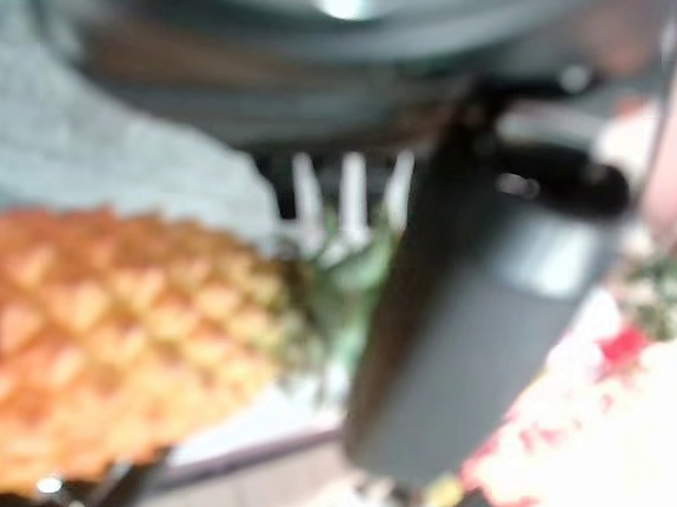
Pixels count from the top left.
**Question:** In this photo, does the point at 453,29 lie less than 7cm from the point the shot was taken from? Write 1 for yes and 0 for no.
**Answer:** 1

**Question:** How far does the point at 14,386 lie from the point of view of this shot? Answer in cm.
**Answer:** 9.0cm

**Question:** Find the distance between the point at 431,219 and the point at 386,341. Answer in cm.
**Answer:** 2.7cm

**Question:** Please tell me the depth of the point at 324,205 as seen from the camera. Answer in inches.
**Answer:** 5.2in

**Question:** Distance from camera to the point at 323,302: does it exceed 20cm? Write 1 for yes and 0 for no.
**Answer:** 0

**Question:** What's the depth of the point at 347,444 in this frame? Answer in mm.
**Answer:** 87mm

